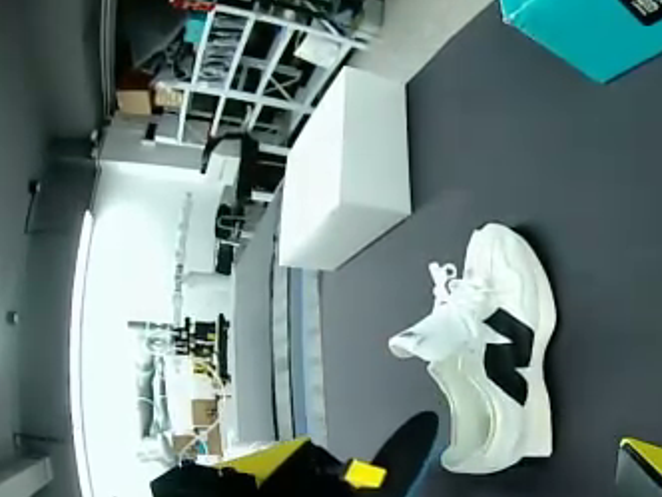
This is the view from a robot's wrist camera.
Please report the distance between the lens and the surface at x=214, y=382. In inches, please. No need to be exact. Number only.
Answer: 172
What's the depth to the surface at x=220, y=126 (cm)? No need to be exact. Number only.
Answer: 516
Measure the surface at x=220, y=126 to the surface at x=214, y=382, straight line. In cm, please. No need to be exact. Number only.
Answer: 304
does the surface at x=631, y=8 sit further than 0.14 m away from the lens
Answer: Yes.
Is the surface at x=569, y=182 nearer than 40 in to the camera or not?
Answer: Yes.
